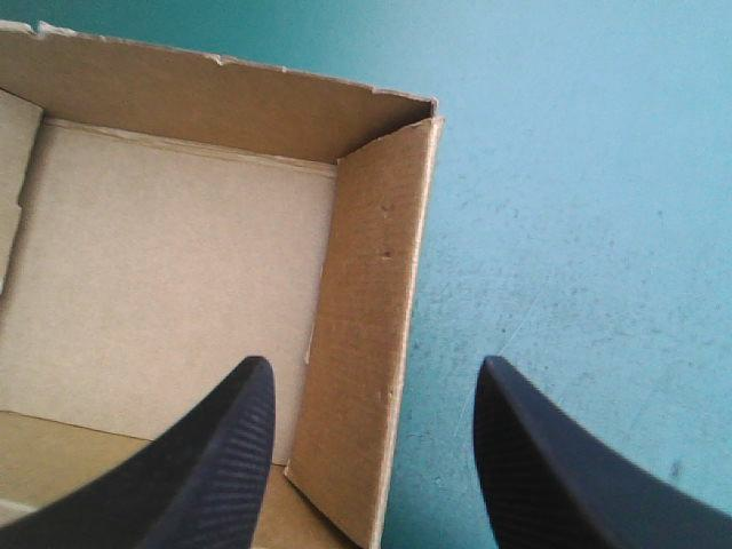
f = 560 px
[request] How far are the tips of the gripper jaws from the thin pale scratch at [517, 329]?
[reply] 8.9 inches
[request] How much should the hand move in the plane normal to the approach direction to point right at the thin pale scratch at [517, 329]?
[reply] right: 3.4 inches, then down: 3.5 inches
